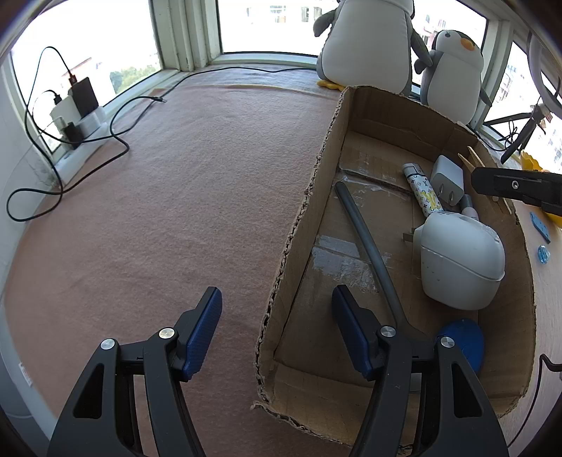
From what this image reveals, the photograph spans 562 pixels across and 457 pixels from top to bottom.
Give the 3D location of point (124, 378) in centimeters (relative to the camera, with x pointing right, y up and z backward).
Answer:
(-6.1, -5.7, -5.5)

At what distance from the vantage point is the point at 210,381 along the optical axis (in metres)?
0.103

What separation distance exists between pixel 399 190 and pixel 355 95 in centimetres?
11.2

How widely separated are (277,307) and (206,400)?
0.086 m

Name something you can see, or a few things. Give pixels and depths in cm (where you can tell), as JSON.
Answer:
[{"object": "blue disc", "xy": [463, 338]}, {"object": "patterned lighter", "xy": [423, 195], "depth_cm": 15.4}, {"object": "grey rod", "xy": [368, 242], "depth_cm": 14.4}, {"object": "clothespin", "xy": [466, 163]}]

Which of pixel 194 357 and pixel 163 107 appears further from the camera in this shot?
pixel 163 107

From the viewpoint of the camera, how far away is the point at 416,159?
20.3cm

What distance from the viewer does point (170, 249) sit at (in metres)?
0.149

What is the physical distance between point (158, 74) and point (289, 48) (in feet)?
1.087

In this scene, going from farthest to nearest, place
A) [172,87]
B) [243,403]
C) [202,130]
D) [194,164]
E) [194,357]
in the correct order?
[172,87] → [202,130] → [194,164] → [243,403] → [194,357]

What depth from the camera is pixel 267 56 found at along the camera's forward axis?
1.296ft

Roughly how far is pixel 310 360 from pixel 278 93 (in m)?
0.347

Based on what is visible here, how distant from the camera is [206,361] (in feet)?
0.359

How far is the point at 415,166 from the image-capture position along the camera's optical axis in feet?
0.554

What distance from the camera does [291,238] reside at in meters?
0.082

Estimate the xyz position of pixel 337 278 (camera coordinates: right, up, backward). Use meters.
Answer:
(0.038, -0.028, -0.133)

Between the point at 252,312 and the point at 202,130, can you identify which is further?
the point at 202,130

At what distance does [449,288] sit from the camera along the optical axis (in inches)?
3.67
